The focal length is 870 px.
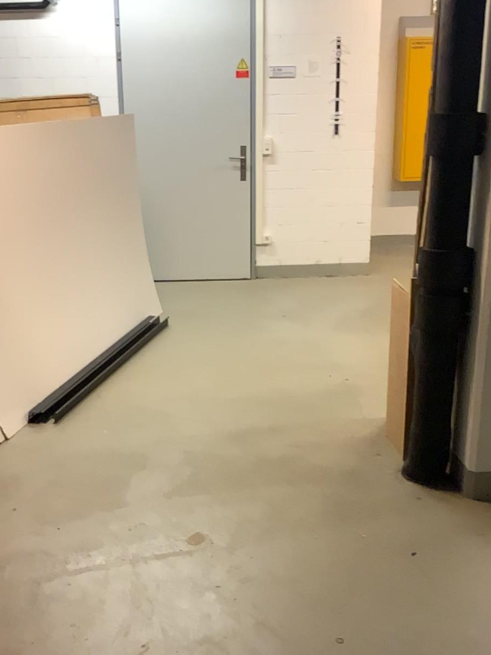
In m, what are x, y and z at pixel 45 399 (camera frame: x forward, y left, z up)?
(4.42, 1.02, -0.37)

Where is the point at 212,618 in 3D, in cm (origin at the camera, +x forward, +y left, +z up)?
(258, 10, -88)

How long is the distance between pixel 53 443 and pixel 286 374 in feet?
4.85

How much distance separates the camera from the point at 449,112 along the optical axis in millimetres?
3007

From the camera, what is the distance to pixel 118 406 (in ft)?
14.4

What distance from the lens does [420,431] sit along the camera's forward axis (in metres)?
3.46

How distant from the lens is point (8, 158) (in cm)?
459

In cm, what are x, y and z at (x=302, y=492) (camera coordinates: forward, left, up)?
(343, -23, -66)

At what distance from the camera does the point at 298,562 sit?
290 centimetres

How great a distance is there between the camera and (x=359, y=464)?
371cm

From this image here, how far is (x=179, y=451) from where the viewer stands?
3820 mm

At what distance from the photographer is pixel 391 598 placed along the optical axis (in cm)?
268

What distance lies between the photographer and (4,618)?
2582mm
